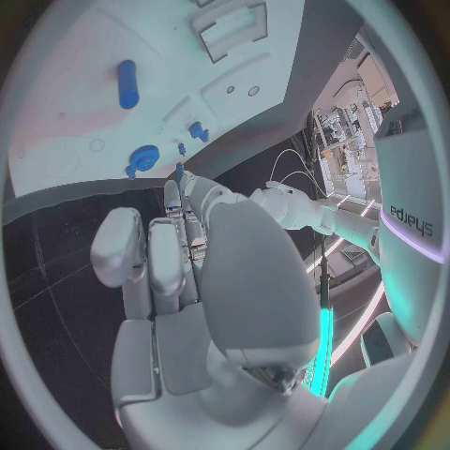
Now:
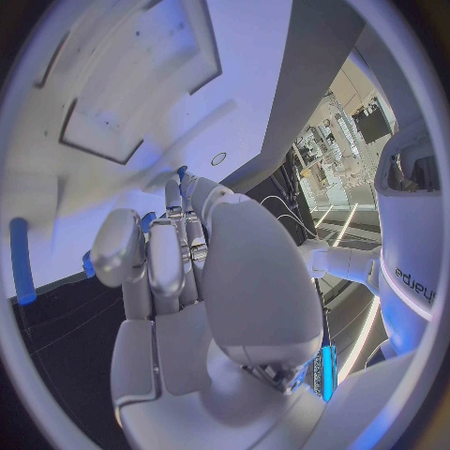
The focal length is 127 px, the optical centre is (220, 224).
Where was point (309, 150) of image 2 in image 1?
[333, 132]
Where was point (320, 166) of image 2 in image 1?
[342, 150]
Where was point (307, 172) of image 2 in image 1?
[328, 153]
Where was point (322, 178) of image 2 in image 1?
[342, 163]
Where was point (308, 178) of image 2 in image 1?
[329, 160]
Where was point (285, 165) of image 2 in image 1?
[305, 131]
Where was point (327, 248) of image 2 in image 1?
[336, 209]
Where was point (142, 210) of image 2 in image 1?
[194, 115]
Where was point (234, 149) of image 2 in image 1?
[264, 88]
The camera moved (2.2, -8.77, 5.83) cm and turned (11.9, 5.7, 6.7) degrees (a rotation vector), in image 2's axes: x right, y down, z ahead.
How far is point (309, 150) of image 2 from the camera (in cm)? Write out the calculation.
Same point in image 1: (333, 132)
Lens distortion: too large to triangulate
Depth ≈ 261.0 cm
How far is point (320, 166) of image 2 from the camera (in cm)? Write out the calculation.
Same point in image 1: (342, 150)
Lens distortion: too large to triangulate
Depth ≈ 252.3 cm
